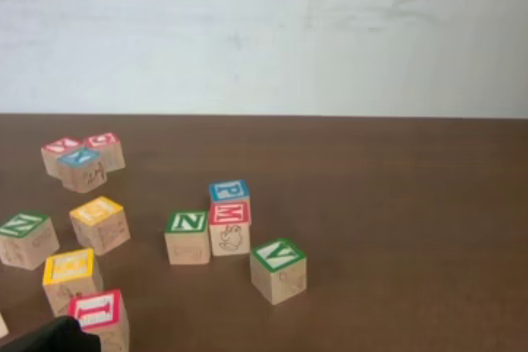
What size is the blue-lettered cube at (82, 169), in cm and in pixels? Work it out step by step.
Real span ≈ 4.0 cm
Endpoints: (62, 179), (102, 161)
Span in pixels = √((102 − 62)² + (179 − 161)²) = 44 px
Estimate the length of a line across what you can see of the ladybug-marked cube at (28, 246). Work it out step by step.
Real span ≈ 4.3 cm
Endpoints: (13, 216), (38, 265)
Span in pixels = √((38 − 13)² + (265 − 216)²) = 55 px
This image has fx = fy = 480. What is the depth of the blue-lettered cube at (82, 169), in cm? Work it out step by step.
Distance from the camera = focal length × real span / span in pixels = 480 × 4.0 / 44 = 43.6 cm
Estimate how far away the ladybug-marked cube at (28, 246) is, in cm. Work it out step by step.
Distance from the camera = focal length × real span / span in pixels = 480 × 4.3 / 55 = 37.5 cm
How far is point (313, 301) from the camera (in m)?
0.34
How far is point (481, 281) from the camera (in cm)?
35.9
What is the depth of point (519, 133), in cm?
59.5
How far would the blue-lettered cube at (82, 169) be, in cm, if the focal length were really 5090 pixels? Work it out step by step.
Distance from the camera = focal length × real span / span in pixels = 5090 × 4.0 / 44 = 462.7 cm
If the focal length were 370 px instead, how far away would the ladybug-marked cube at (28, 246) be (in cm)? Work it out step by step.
Distance from the camera = focal length × real span / span in pixels = 370 × 4.3 / 55 = 28.9 cm
